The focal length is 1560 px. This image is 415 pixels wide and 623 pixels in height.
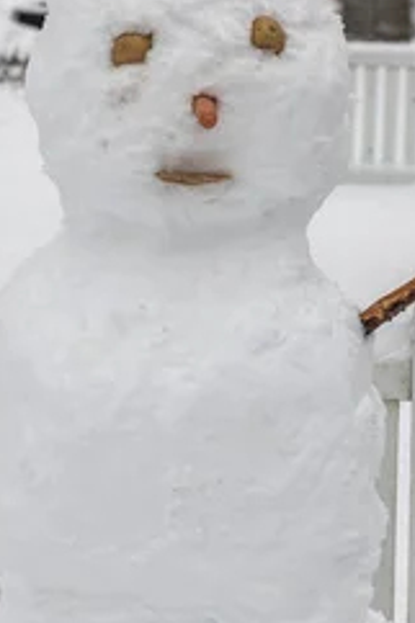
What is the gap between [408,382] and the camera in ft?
11.3

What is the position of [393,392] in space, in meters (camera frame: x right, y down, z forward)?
(0.41, 0.18, 3.46)

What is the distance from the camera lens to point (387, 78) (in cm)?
1162

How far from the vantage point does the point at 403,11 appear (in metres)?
18.8

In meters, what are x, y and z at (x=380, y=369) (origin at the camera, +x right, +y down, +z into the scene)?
(0.38, 0.13, 3.46)

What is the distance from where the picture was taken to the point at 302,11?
2375 mm

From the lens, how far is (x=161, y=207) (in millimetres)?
2346

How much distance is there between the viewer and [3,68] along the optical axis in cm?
1502

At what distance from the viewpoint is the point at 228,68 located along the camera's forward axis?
2.29 m

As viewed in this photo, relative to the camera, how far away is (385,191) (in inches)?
455

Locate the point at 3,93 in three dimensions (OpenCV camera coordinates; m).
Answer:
(-1.86, -1.98, 14.31)
